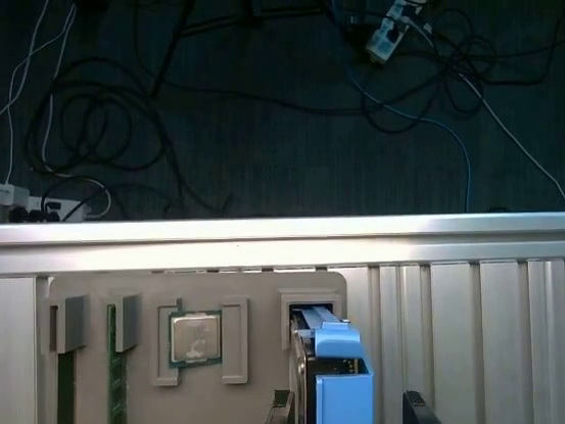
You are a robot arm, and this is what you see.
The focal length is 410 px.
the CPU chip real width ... 3 cm
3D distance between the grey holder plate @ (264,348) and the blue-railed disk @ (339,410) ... 16 cm
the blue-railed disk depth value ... 14 cm
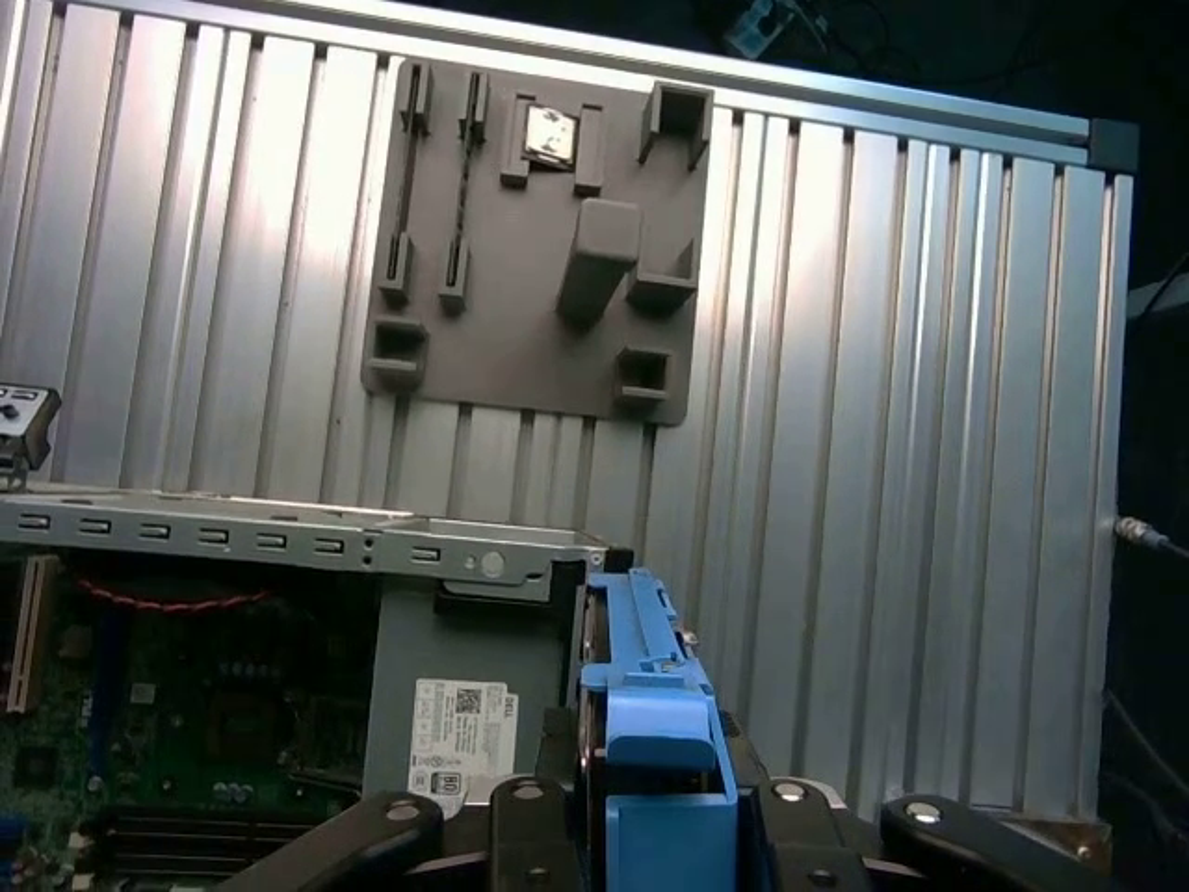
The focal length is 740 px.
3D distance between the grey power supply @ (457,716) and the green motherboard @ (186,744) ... 22 cm
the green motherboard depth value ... 42 cm
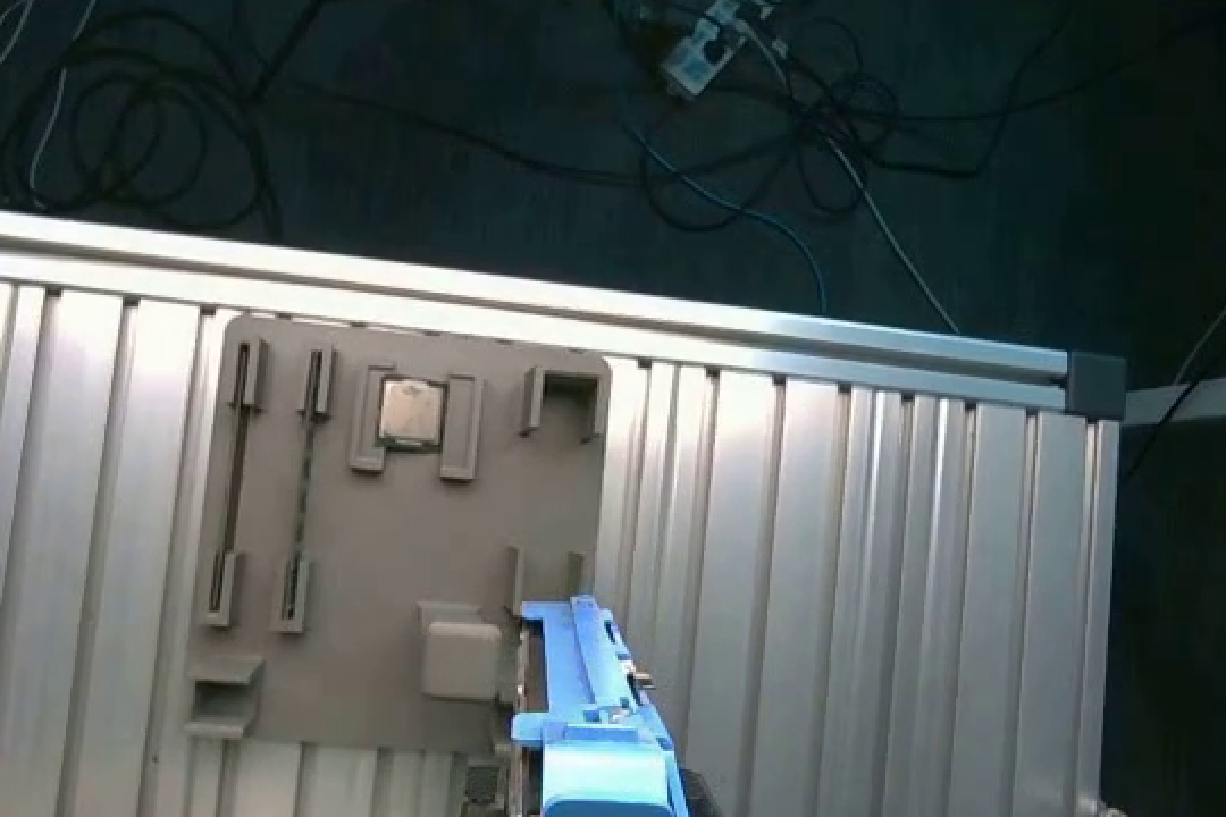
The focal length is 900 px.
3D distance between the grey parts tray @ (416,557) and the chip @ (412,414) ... 8 cm
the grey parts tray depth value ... 47 cm
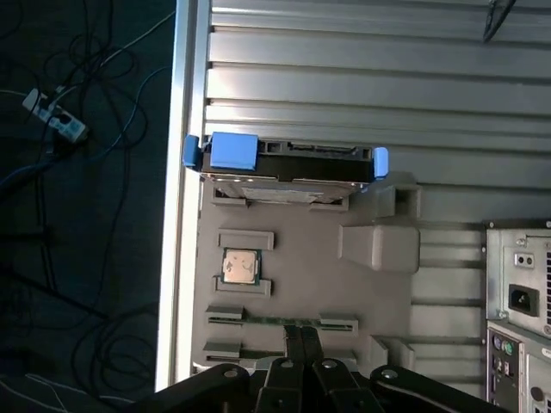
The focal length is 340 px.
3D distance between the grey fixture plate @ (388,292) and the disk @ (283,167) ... 21 cm
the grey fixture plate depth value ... 35 cm
